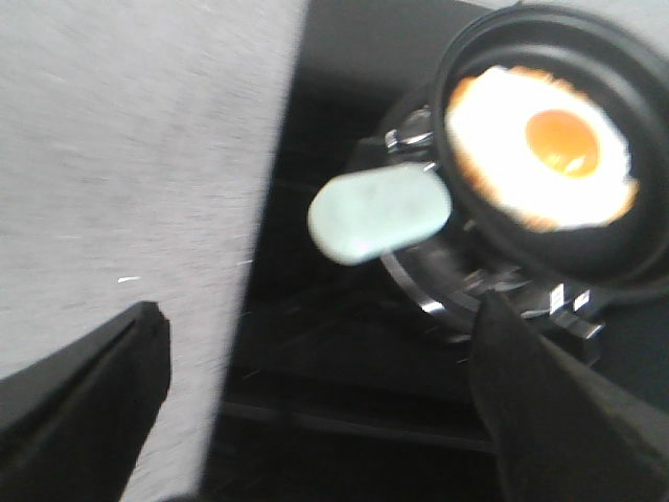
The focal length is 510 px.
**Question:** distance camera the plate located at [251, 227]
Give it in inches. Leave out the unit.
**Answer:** no plate in this image

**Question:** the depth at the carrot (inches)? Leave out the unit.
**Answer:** no carrot in view

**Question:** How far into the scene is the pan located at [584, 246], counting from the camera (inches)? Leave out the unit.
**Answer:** 11

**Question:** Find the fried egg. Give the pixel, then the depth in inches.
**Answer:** [538, 145], 11 inches

